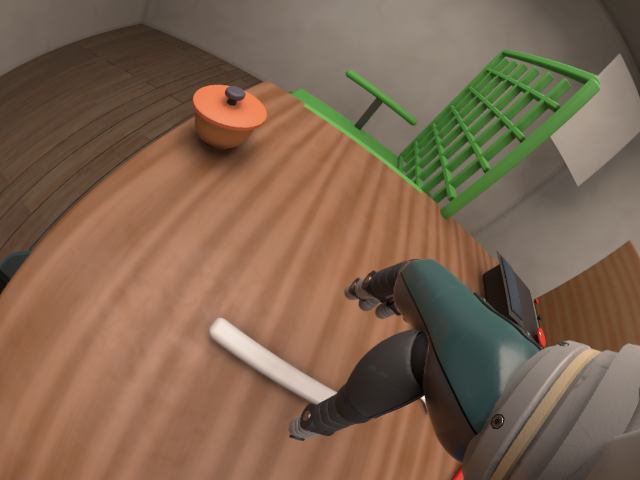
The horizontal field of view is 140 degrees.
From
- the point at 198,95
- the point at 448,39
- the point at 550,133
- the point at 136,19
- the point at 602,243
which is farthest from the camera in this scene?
the point at 136,19

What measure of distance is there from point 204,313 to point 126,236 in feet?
0.434

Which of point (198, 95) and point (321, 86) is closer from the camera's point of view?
point (198, 95)

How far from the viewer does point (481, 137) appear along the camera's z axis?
70.0 centimetres

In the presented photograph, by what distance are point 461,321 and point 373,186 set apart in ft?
1.739

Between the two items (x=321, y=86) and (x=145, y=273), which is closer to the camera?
(x=145, y=273)

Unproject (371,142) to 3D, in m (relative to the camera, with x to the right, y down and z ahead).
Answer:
(0.275, -0.520, 1.315)

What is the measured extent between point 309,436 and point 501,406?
0.407ft

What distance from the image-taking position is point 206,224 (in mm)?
318

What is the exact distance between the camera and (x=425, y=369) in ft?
0.251

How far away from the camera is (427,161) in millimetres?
1038

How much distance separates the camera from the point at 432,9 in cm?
131.4

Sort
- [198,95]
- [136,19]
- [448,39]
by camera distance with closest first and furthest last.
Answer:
[198,95], [448,39], [136,19]

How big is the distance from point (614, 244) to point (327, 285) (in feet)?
7.103

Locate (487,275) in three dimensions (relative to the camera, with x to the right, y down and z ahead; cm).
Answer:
(47.9, 10.2, 64.0)

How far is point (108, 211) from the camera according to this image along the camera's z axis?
24.9cm

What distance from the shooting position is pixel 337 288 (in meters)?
0.376

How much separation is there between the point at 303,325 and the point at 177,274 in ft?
0.541

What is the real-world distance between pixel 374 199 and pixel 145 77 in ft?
6.592

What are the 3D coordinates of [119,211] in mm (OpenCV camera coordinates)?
(-249, -35, 258)

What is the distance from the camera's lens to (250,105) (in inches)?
14.58

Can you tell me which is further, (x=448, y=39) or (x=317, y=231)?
(x=448, y=39)

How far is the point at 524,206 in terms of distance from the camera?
207.1cm
